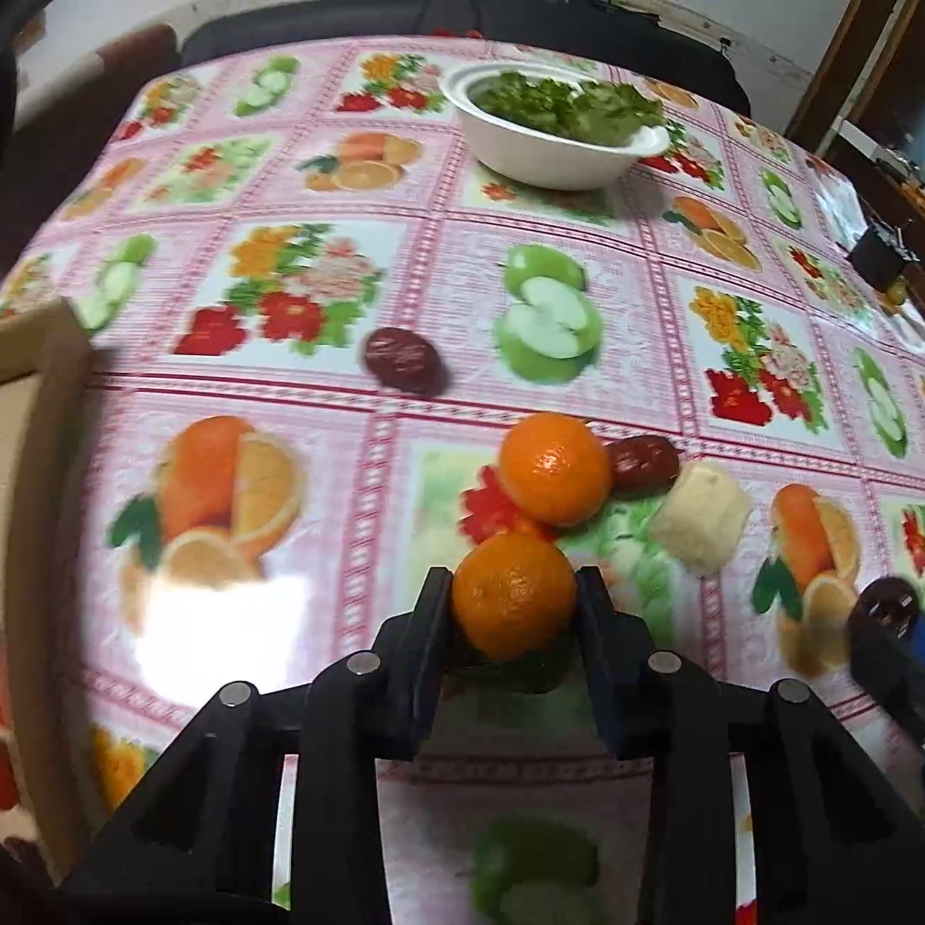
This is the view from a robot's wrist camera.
the pale fruit chunk at (698,525) z distance from camera (inches) = 5.2
required jaw opening for the orange at (512,589) (inches) = 1.3
spatial distance the orange at (512,589) to the pale fruit chunk at (698,525) (inches) = 2.6
the orange at (512,589) camera depth (inches) = 4.1
